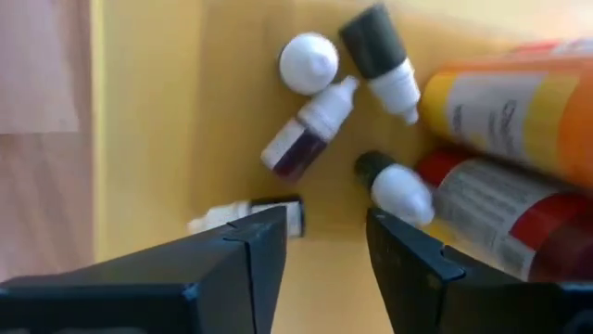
(1) If a text caption were centered exactly between the white-capped bottle at column 400, row 193 and the white cap at column 309, row 52, on which side of the caption would the white cap at column 309, row 52 be: right or left?
Solution: Left.
(2) In the camera image, which side of the red-labelled bottle at column 522, row 216, left or right, is the one nearer the gripper?
Solution: Left.
(3) Suppose the frame were flipped horizontally; would the white cap at column 309, row 52 then be rightward of the white-capped bottle at column 400, row 193?
Solution: Yes.
(4) If the red-labelled bottle at column 522, row 216 were moved to the opposite side of the gripper, would it then be to the right of the gripper from the camera's view?
Solution: No.
(5) If a scanner read this picture from top to bottom, which of the red-labelled bottle at column 522, row 216 or the white cap at column 309, row 52 would get scanned first?
Solution: The white cap.
